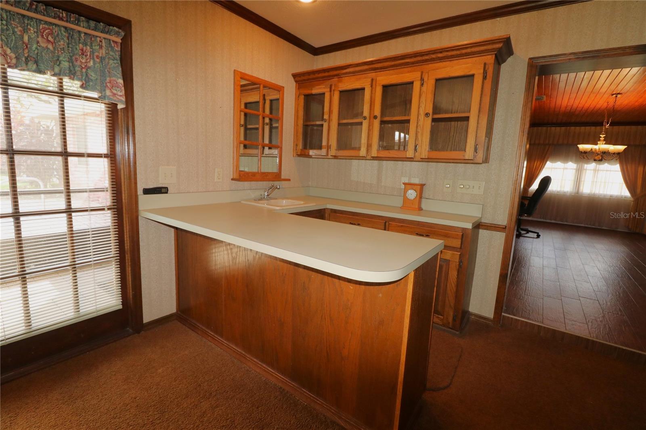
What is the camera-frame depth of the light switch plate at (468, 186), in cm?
248.4
